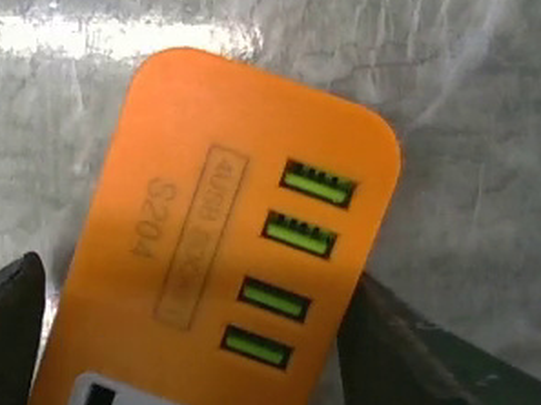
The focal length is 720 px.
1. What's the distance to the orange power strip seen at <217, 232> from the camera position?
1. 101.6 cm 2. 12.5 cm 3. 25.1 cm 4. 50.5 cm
2
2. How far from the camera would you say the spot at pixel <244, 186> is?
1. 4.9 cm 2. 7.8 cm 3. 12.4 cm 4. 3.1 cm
3
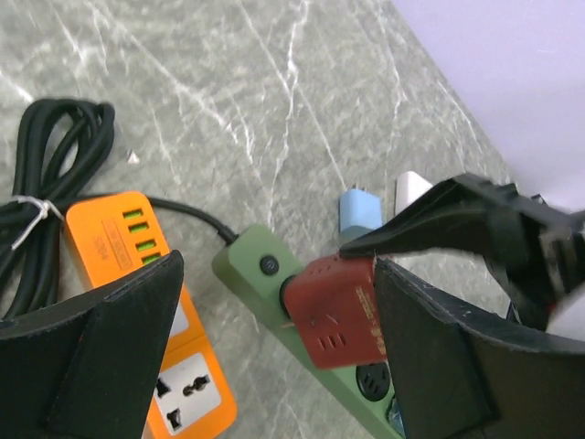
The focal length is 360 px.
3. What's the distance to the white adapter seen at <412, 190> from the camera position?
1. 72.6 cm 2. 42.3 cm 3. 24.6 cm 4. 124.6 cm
2
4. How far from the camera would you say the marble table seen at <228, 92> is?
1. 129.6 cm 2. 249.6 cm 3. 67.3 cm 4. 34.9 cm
4
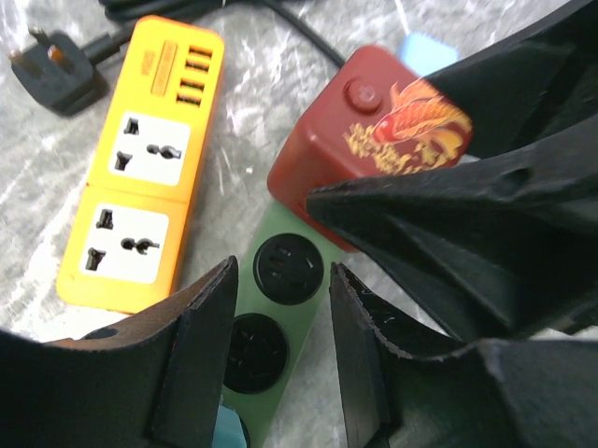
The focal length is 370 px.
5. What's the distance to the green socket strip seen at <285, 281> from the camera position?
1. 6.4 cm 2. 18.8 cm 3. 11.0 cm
2
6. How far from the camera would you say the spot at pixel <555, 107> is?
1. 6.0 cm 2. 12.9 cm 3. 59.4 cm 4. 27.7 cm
2
